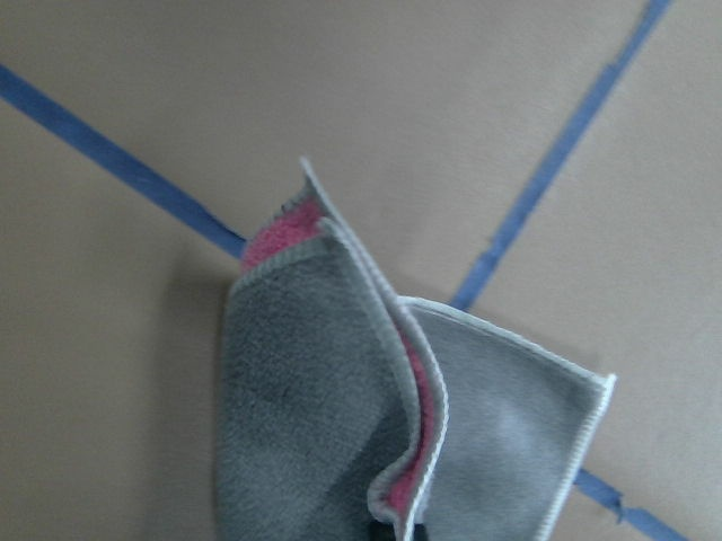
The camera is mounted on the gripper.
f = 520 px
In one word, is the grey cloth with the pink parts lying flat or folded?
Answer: Folded
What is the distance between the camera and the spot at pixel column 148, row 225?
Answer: approximately 204 mm
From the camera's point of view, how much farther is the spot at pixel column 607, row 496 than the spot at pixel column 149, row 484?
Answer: approximately 51 mm
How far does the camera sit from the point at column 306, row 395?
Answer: approximately 196 mm
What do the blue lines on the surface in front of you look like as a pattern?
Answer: They are straight blue lines running diagonally across the plain surface in different directions.
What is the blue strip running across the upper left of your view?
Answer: A strip of blue tape
